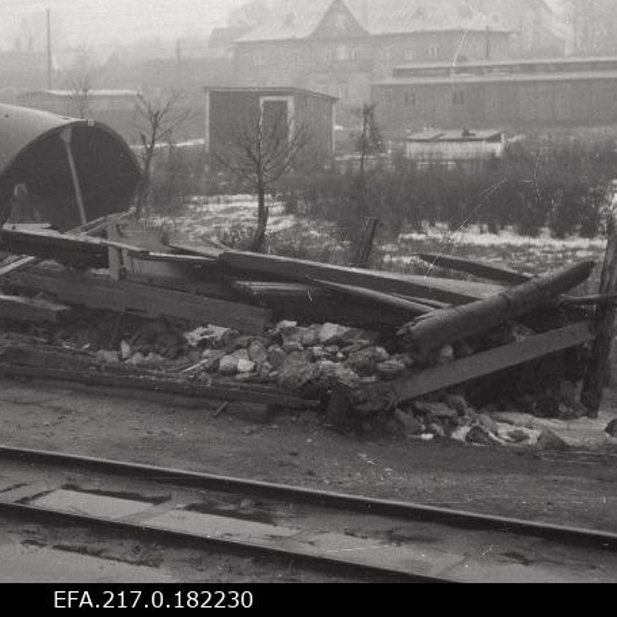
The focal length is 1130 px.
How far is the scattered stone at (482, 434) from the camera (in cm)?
843.4
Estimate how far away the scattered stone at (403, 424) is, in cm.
850.0
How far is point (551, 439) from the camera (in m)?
8.297
